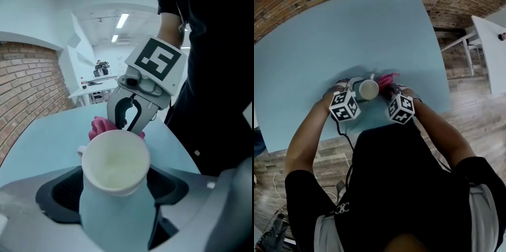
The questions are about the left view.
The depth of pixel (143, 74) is 9.9 cm.
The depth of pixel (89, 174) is 8.0 cm.
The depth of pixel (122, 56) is 350.4 cm.
